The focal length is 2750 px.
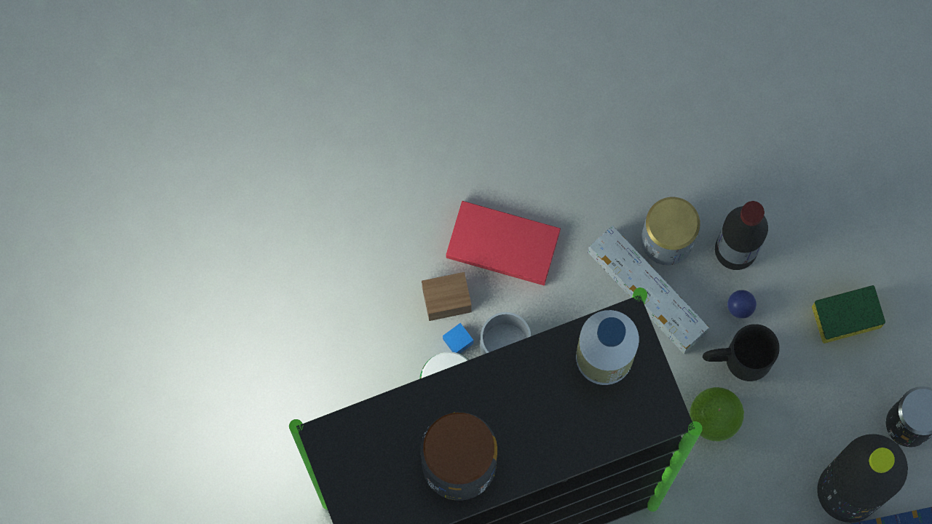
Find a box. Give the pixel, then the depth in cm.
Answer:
(503, 243), 382.7 cm

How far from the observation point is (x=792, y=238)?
385.1cm

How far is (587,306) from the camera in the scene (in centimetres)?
383.1

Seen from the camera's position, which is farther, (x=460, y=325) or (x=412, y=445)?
(x=460, y=325)

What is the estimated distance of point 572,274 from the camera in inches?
151.18

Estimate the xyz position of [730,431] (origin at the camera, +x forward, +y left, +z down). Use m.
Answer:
(3.741, -0.360, 0.231)

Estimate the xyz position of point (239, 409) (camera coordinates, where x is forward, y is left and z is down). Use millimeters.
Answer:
(3801, 312, 204)

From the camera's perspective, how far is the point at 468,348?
3.818 m

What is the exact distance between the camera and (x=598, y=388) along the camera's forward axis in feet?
10.109

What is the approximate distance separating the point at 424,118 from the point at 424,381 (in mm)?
871

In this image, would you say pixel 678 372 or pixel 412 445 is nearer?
pixel 412 445

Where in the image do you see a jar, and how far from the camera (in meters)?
(459, 455), 2.932 meters

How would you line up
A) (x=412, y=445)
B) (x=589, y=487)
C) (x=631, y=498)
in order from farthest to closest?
(x=631, y=498) → (x=589, y=487) → (x=412, y=445)

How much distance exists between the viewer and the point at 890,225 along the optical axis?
3.854 metres

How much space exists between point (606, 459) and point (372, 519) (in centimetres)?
26.8

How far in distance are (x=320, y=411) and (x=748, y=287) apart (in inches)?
24.40

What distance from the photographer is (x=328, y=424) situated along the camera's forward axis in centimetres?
307.3

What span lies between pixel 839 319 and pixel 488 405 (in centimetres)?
86.6

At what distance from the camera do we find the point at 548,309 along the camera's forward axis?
3.830m
